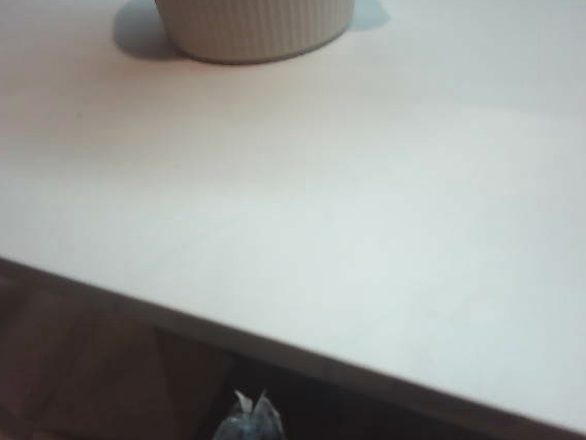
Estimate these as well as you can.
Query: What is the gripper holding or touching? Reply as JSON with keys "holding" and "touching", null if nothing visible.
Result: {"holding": null, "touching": null}
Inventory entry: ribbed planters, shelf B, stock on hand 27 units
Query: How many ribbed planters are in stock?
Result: 27 units
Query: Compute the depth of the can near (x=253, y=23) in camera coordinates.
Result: 0.398 m, roughly.
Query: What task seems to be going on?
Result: Unclear; perhaps approaching something on a table
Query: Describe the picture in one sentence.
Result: A round, ribbed beige container sits on a pale tabletop, with a grey gripper tip showing at the bottom edge of the view.
